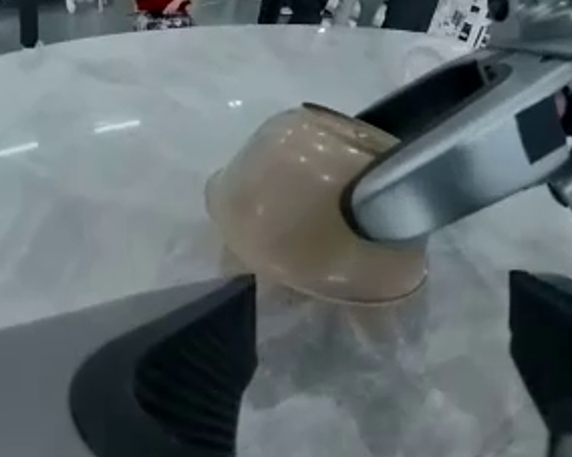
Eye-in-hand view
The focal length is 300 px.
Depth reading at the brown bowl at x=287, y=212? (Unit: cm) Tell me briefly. Close to 11.0 cm.
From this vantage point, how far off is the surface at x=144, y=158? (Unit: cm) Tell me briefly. 21.0 cm or so.
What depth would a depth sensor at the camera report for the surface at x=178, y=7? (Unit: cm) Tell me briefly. I'd estimate 205.6 cm.
